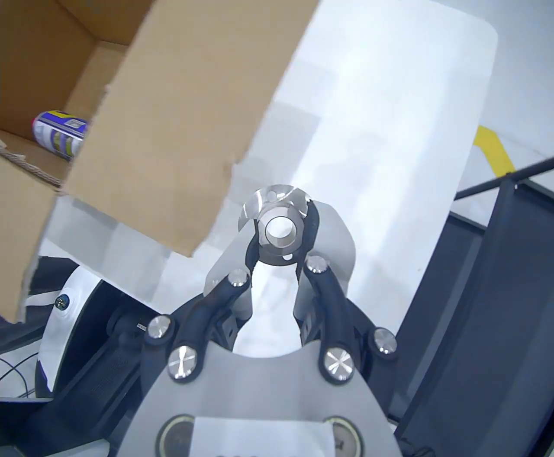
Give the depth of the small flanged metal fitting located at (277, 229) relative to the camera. Close to 12.3 cm.
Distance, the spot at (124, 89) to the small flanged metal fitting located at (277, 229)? That's roughly 15.3 cm.
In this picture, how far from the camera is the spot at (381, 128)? Close to 27.1 cm.
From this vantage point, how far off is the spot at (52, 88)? That's 32.0 cm.
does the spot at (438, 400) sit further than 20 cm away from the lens yes
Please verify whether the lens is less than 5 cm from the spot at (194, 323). no
